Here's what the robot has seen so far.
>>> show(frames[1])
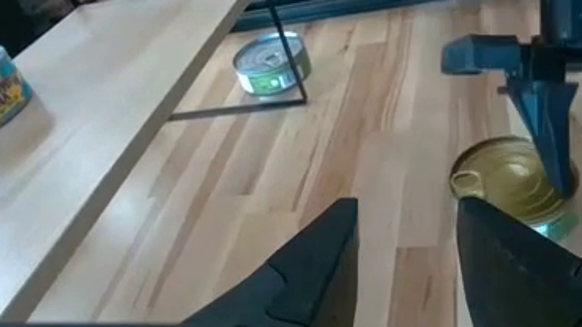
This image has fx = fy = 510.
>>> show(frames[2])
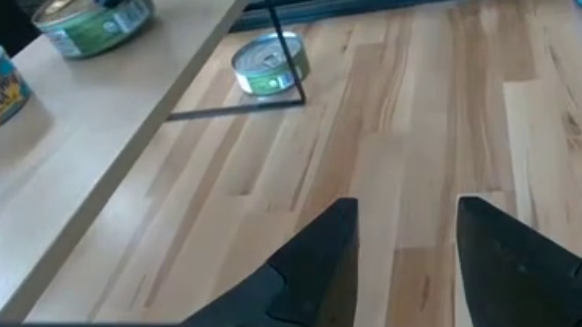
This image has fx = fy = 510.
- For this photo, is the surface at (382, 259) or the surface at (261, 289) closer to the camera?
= surface at (261, 289)
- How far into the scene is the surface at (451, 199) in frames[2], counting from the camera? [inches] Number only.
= 15
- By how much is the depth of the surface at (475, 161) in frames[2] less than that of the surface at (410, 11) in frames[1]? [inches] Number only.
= 9
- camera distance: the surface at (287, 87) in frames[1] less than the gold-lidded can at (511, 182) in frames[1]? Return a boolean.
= False
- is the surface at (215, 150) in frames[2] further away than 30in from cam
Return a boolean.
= False
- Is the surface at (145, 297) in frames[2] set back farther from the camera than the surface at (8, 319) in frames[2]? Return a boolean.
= True
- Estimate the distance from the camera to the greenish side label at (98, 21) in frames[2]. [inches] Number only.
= 16
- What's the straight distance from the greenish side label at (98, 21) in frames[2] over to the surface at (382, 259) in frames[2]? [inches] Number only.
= 11
